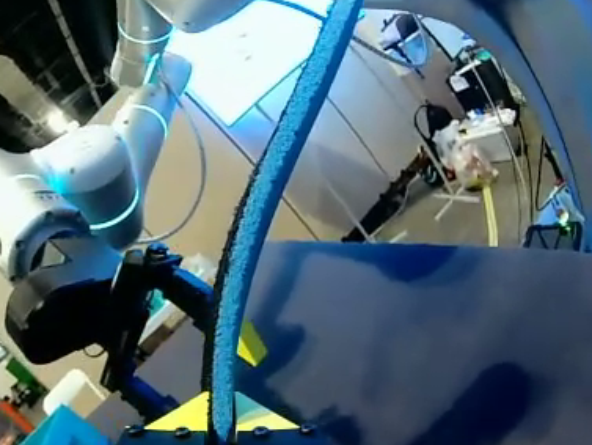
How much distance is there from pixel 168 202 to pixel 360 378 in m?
1.95

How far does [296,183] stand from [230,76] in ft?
2.76

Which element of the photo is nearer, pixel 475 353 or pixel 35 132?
pixel 475 353

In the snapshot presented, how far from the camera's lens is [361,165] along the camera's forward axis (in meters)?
2.48

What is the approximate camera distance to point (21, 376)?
3764 mm

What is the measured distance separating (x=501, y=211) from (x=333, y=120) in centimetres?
133.2

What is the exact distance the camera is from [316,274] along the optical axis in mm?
601

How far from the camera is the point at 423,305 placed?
349 millimetres

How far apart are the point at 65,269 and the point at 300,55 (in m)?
1.78

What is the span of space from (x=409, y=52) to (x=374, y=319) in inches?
104.75

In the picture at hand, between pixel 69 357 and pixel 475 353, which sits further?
pixel 69 357

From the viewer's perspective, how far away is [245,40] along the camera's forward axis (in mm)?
1654

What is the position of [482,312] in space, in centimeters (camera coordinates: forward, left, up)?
(28.0, -18.7, -7.7)

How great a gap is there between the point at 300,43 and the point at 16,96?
495.0 cm

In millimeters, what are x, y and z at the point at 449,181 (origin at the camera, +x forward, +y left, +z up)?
(2165, -1098, 310)

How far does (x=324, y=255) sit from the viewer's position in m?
0.65

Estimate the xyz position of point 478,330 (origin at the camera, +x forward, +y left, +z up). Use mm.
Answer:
(267, -176, -91)

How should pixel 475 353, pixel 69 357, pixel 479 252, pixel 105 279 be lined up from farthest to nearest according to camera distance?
pixel 69 357
pixel 479 252
pixel 475 353
pixel 105 279

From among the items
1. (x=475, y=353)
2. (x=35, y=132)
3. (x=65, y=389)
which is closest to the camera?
(x=475, y=353)

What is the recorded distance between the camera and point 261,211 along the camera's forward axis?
0.256 ft

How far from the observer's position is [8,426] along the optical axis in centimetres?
192.3

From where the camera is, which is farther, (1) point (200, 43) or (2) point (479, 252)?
(1) point (200, 43)

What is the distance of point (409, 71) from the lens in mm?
2476
